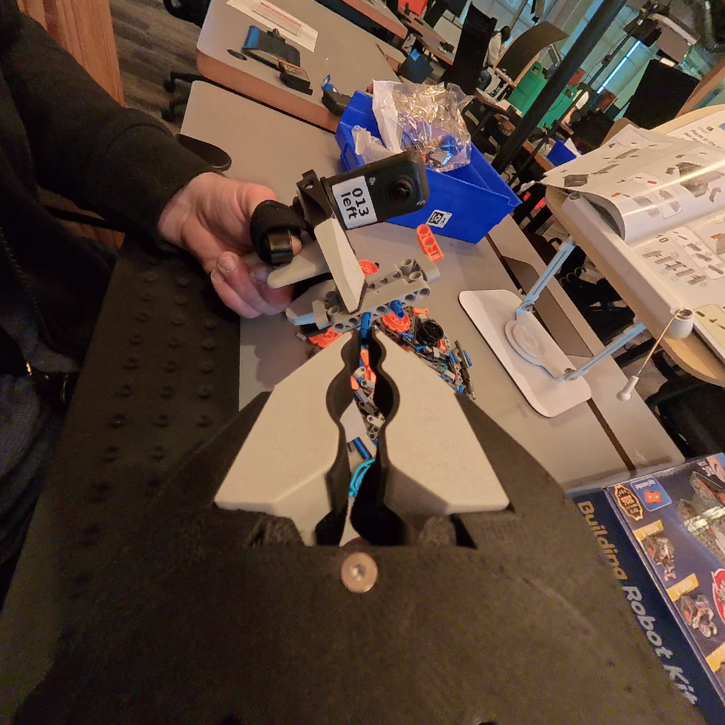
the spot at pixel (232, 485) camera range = 0.07 m.
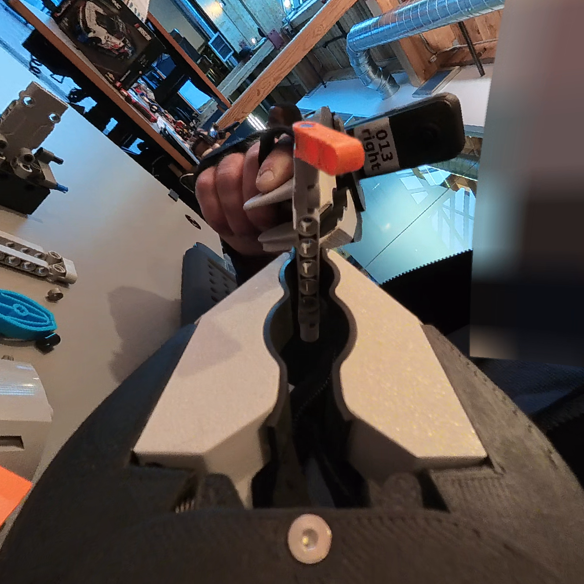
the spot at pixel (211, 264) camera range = 0.46 m.
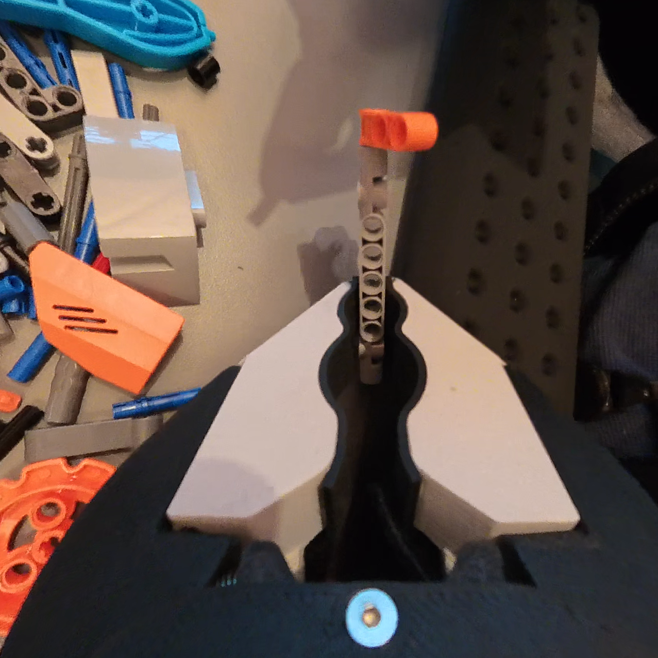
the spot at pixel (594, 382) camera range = 0.19 m.
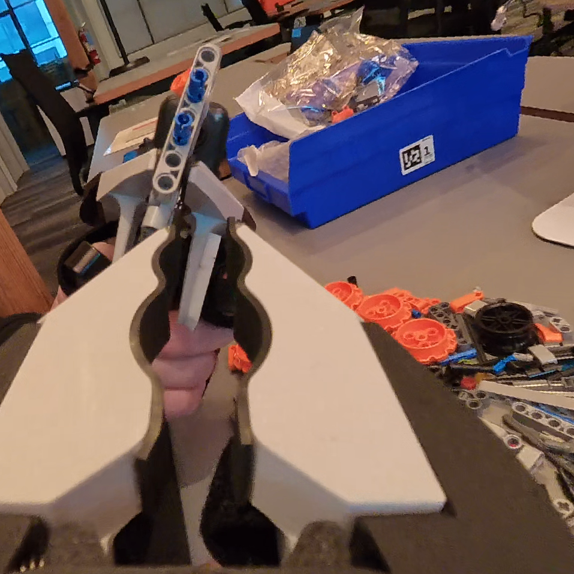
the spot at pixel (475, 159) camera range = 0.58 m.
